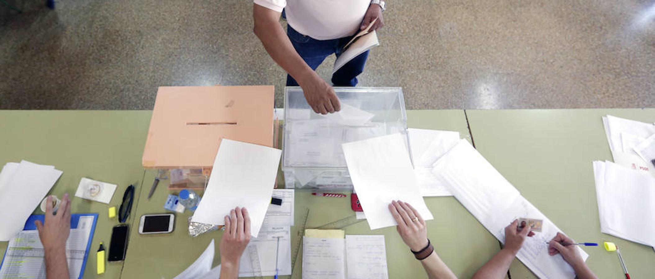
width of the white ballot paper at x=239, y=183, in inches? 7.2 inches
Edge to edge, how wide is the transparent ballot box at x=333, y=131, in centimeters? 36.0 centimeters
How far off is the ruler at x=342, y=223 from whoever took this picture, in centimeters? 115.4 centimeters
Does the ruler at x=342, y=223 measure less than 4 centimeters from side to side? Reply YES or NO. YES
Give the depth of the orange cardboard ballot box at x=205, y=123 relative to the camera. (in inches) 41.5 inches
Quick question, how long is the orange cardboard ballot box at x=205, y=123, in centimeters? 37.1 centimeters
